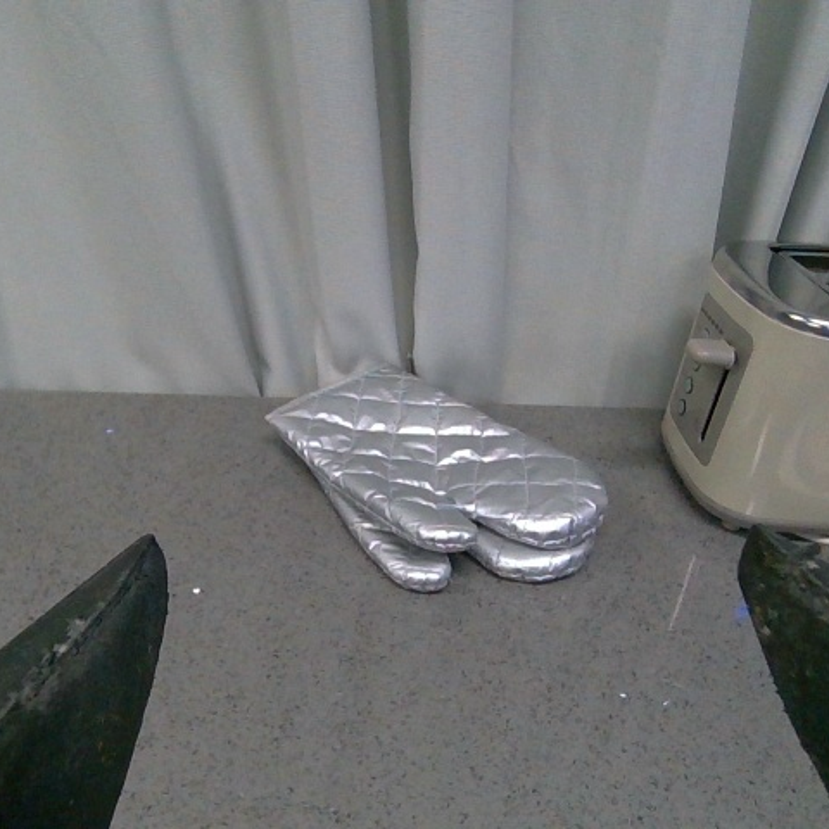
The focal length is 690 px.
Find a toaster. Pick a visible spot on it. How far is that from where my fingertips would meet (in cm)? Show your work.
Where the fingertips would meet: at (449, 549), depth ≈ 10.2 cm
Toaster: at (797, 427), depth ≈ 47.5 cm
Ahead = object depth - fingertip depth = 47.5 - 10.2 = 37.3 cm
Right of the fingertips ≈ 28.0 cm
Down from the fingertips ≈ -1.7 cm
Distance = √(ahead² + right² + down²) = √(37.3² + 28.0² + (-1.7)²) = 46.7 cm
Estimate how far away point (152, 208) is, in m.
0.596
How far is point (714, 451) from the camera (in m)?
0.527
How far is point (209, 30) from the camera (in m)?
0.527
